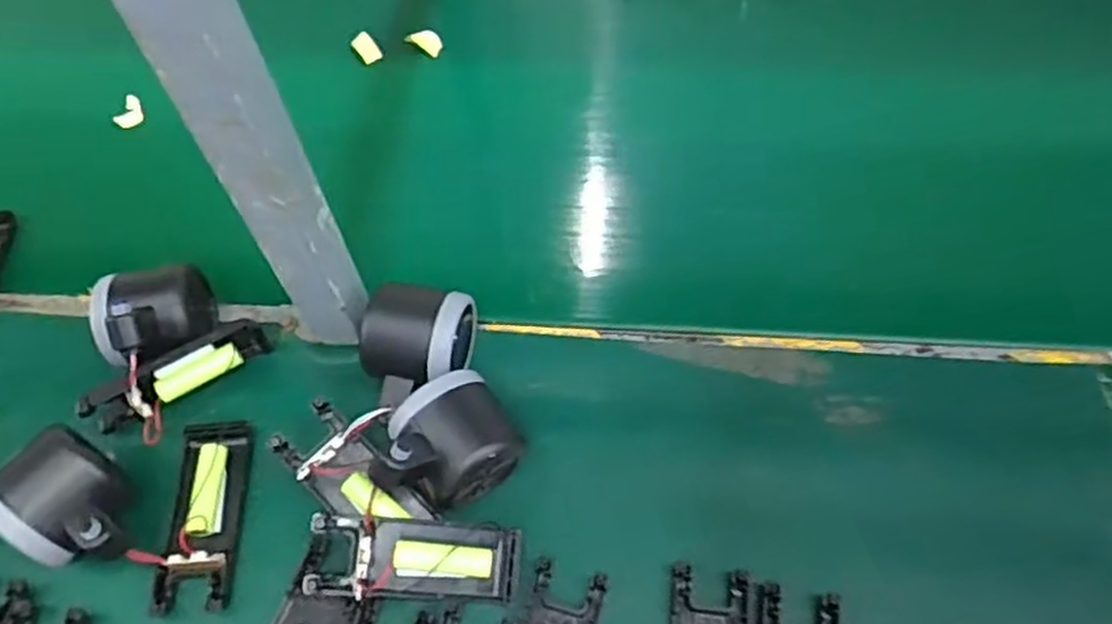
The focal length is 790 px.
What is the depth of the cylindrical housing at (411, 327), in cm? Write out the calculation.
Edges: (360, 332), (476, 332)
Actual size: about 6.8 cm
Size in pixels = 476 - 360 = 116 px
Depth = focal length * actual size / size in pixels = 790 * 6.8 / 116 = 46.3 cm
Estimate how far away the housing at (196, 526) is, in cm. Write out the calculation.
Edges: (236, 420), (207, 610)
Actual size: about 10.4 cm
Size in pixels = sqrt((236 - 207)^2 + (610 - 420)^2) = 192 px
Depth = focal length * actual size / size in pixels = 790 * 10.4 / 192 = 42.8 cm
